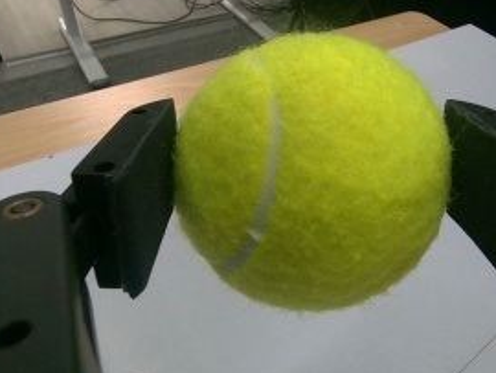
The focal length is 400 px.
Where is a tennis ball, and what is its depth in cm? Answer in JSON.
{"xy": [313, 146], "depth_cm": 8.1}
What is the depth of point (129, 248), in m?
0.08
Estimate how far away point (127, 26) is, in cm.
179.9
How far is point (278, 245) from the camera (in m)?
0.09
